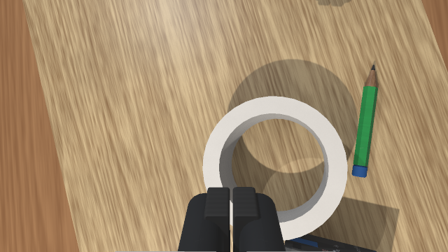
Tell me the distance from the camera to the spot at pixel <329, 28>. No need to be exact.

30 cm

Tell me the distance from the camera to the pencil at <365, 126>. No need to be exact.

28 cm

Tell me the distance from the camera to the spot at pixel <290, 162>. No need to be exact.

30 cm

